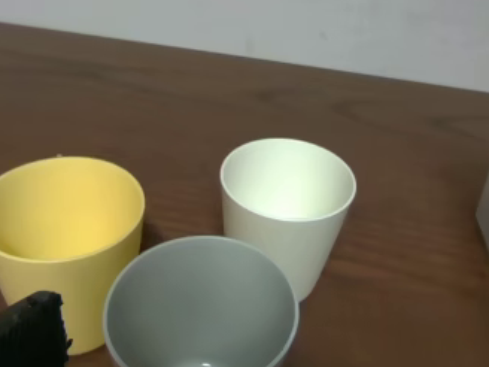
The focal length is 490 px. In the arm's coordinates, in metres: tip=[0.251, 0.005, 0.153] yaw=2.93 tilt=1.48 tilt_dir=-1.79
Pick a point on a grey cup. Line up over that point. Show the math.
Grey cup: pixel (202, 311)
Where the gripper would land: below the image
Offset right in the image: about -0.023 m
Offset up in the image: about 0.098 m
Image right, in the arm's axes = (cos(yaw), sin(yaw)) = (cos(2.93), sin(2.93)) = (-0.978, 0.210)
Image up, in the arm's axes = (-sin(yaw), cos(yaw)) = (-0.210, -0.978)
Move = offset right * image right + offset up * image up = -0.023 * (-0.978, 0.210) + 0.098 * (-0.210, -0.978) = (0.002, -0.101) m
Target = tip + move = (0.251, 0.005) + (0.002, -0.101) = (0.253, -0.096) m
Distance to move = sqrt(0.002^2 + (-0.101)^2) = 0.101 m
Lined up before the move (within 0.02 m)? 0.101 >= 0.02, so no
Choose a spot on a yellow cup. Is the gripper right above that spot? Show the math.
Yellow cup: pixel (60, 209)
Where the gripper would land: below the image
Offset right in the image: about -0.111 m
Offset up in the image: about 0.145 m
Image right, in the arm's axes = (cos(yaw), sin(yaw)) = (cos(2.93), sin(2.93)) = (-0.978, 0.210)
Image up, in the arm's axes = (-sin(yaw), cos(yaw)) = (-0.210, -0.978)
Move = offset right * image right + offset up * image up = -0.111 * (-0.978, 0.210) + 0.145 * (-0.210, -0.978) = (0.078, -0.165) m
Target = tip + move = (0.251, 0.005) + (0.078, -0.165) = (0.329, -0.160) m
Distance to move = sqrt(0.078^2 + (-0.165)^2) = 0.183 m
Lined up (within 0.02 m)? 0.183 >= 0.02, so no
